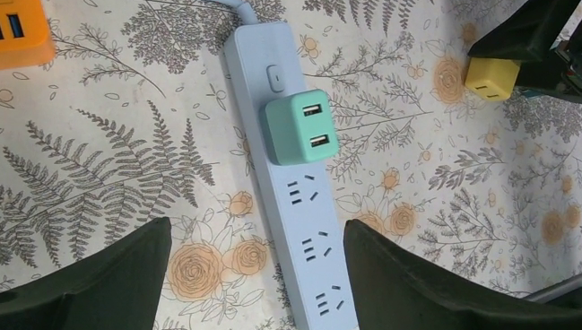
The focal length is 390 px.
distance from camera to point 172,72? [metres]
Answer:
0.257
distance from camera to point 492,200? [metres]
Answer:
0.405
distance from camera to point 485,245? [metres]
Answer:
0.399
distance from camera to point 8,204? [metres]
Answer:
0.211
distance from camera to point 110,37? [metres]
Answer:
0.239
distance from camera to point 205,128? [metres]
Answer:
0.267
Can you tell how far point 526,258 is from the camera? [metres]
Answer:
0.429
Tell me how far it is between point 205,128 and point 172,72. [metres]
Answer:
0.044
